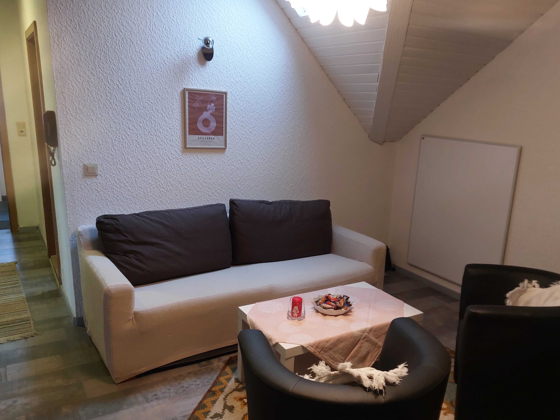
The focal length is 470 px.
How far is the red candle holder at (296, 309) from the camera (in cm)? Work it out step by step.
Opposite edges: (296, 296), (296, 320)
Real size ≈ 13.0 cm
Size in the image = 320 − 296 = 24 px
Distance from the camera = focal length × real size / size in the image = 470 × 13.0 / 24 = 254.6 cm
